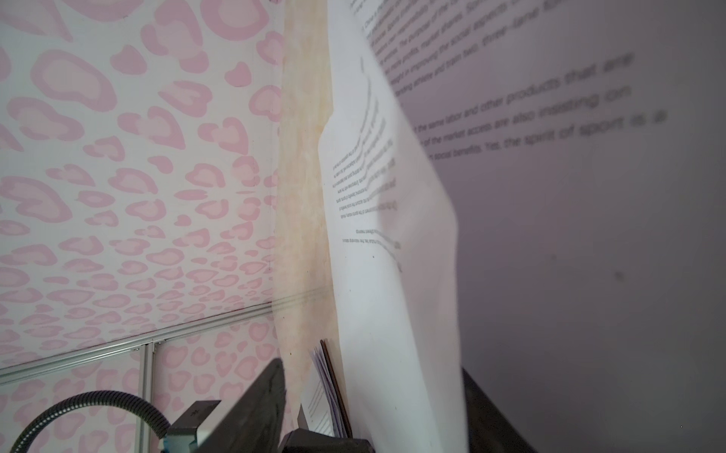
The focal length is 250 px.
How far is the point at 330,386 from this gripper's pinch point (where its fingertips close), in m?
0.241

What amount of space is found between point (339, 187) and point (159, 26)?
0.299m

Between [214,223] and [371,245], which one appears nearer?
[371,245]

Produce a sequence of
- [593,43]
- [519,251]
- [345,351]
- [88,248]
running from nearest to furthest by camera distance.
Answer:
[593,43], [519,251], [345,351], [88,248]

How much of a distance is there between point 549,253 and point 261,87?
42.5 cm

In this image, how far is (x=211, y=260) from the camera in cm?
66.6

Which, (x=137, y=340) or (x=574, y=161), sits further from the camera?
(x=137, y=340)

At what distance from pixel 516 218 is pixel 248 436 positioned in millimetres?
97

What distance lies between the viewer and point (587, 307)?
0.225 ft

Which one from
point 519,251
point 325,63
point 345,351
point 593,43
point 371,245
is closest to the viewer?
point 593,43

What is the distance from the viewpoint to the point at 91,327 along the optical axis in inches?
27.40

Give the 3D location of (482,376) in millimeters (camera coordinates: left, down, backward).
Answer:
(-50, 57, -103)

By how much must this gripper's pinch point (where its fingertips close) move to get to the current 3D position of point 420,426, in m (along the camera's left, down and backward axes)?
(-0.036, 0.059, -0.054)

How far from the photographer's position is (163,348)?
33.24 inches

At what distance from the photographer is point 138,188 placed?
0.445m

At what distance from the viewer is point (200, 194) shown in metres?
0.498

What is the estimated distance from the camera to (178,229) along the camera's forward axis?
1.795 feet

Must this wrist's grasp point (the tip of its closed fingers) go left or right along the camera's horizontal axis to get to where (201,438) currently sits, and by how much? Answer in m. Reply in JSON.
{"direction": "left", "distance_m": 0.104}

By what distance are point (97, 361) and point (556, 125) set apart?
3.900 feet

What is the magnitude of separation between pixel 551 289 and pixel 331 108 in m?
0.188

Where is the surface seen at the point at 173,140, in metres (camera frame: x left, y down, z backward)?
(0.297, -0.129, -0.401)

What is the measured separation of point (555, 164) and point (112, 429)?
44.52 inches

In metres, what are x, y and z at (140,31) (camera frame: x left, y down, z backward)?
(0.255, -0.213, -0.292)

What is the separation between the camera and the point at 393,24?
0.408 ft

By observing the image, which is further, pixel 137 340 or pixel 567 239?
pixel 137 340

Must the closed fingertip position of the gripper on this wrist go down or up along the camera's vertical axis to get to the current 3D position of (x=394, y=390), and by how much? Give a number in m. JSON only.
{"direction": "down", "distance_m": 0.053}

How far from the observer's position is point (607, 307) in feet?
0.212
